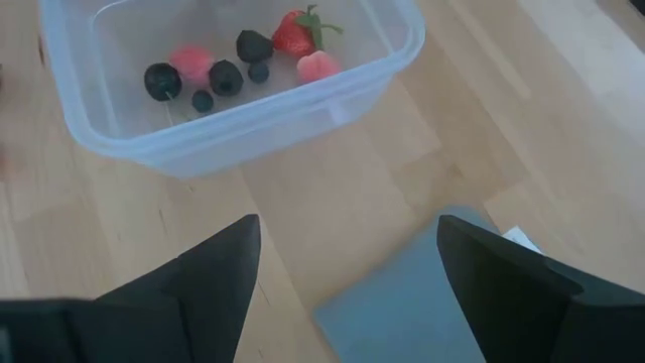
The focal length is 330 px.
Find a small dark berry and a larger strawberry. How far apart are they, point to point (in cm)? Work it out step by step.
Small dark berry: at (254, 44), depth ≈ 23.6 cm
Larger strawberry: at (298, 33), depth ≈ 24.1 cm
Gap in the image plane ≈ 3.3 cm
Depth gap = 24.1 - 23.6 = 0.5 cm
Total distance = sqrt(gap in the image plane^2 + depth gap^2) = sqrt(3.3^2 + 0.5^2) = 3.3 cm
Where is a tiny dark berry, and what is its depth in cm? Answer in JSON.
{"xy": [258, 70], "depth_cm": 23.4}
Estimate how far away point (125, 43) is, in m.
0.25
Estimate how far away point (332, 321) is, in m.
0.19
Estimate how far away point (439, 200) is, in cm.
22.2
